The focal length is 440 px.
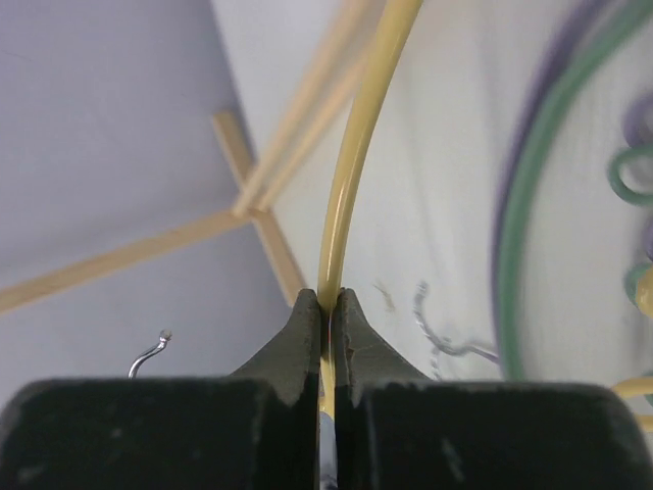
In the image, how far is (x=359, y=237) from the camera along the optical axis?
15.45 inches

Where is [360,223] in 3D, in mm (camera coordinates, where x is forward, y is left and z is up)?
(379, -29, 19)

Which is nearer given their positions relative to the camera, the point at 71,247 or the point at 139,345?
the point at 71,247

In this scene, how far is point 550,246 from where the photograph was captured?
0.220 m

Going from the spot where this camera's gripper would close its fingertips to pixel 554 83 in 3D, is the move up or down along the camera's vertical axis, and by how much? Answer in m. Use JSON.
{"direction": "up", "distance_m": 0.086}

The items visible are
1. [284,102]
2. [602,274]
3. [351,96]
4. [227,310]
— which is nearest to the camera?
[602,274]

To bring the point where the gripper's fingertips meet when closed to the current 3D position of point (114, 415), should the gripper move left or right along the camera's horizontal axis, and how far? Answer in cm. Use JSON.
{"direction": "left", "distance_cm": 1.7}

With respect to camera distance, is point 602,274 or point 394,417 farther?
point 602,274

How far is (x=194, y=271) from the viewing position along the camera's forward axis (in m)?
0.628

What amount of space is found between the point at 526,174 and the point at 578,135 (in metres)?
0.032

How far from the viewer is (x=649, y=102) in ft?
0.517

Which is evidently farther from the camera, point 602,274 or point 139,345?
point 139,345

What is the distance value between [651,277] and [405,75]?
16.6 centimetres

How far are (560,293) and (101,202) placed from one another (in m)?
0.518

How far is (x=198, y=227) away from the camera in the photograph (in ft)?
1.764

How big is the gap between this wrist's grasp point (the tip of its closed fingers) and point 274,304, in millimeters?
570

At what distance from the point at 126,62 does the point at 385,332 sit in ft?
1.407

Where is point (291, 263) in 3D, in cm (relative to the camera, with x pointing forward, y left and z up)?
(57.0, 4.5, -2.4)

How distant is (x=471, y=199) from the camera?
0.836ft

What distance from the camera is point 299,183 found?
456 mm

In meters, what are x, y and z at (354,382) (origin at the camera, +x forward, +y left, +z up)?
(0.072, -0.005, -0.023)

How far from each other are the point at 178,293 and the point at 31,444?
62.4 cm

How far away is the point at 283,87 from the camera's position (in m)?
0.408

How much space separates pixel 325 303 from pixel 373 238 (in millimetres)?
252

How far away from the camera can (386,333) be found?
0.421 m

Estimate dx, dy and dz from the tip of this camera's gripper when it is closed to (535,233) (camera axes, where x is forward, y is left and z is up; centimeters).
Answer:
(7.5, -10.7, 2.3)

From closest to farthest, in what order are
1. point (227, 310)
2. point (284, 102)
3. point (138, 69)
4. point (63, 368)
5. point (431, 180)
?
1. point (431, 180)
2. point (284, 102)
3. point (138, 69)
4. point (63, 368)
5. point (227, 310)
